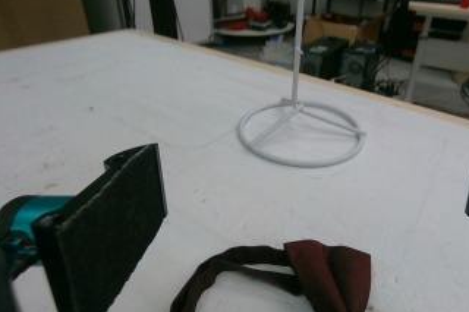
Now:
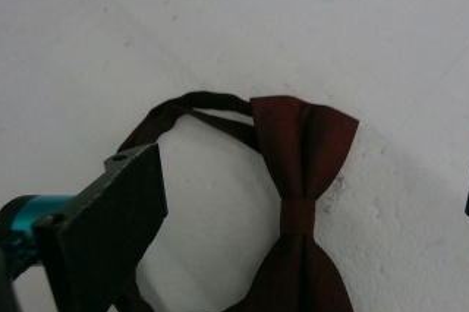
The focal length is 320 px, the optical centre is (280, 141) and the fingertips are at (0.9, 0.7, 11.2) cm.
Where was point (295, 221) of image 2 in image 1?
out of view
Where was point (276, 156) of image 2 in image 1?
[316, 284]
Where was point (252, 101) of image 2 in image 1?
[286, 246]
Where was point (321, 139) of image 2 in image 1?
[347, 270]
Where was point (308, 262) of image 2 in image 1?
out of view
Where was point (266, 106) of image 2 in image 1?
[297, 248]
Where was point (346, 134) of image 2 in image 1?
[364, 265]
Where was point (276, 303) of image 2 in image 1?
out of view
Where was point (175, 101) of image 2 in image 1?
[219, 256]
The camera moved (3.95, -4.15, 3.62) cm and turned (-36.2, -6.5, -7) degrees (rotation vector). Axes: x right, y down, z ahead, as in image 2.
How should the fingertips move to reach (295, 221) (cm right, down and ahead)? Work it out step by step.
In image 1: out of view, so can't triangulate
Depth ≈ 14.2 cm
Right of the camera = (x − centre x) × depth ÷ focal length = (295 − 280) × 14.2 ÷ 320 = 0.7 cm
Down from the camera = (y − centre y) × depth ÷ focal length = (221 − 141) × 14.2 ÷ 320 = 3.5 cm
From the fingertips = (right, down, depth) − fingertips = (0.7, 3.5, 14.2) − (0.9, 0.7, 11.2) = (-0.2, 2.8, 3.0) cm
If I closed now, would that point be between the fingertips? no
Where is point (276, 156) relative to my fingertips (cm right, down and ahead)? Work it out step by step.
In image 1: (316, 284)
Lens distortion: small
Without the rotation = (316, 284) rotated by (36.2, 6.5, 7) degrees = (346, 79)
Disparity in y = 79 − 156 = -77 px
Pixels from centre = 79 − 141 = -62 px
Depth = (focal length × move down − pixels from centre × move ahead) ÷ disparity = (320 × (-4.15) − (-62) × 3.62) ÷ (-77) = (-1328 − (-224.44)) ÷ (-77) = -1103.56 ÷ (-77) = 14.3 cm
Right of the camera = (x − centre x) × depth ÷ focal length = (276 − 280) × 14.3 ÷ 320 = -0.2 cm
Down from the camera = (y − centre y) × depth ÷ focal length = (156 − 141) × 14.3 ÷ 320 = 0.7 cm
From the fingertips = (right, down, depth) − fingertips = (-0.2, 0.7, 14.3) − (0.9, 0.7, 11.2) = (-1.1, 0.0, 3.1) cm
If I closed now, would that point be between the fingertips? no
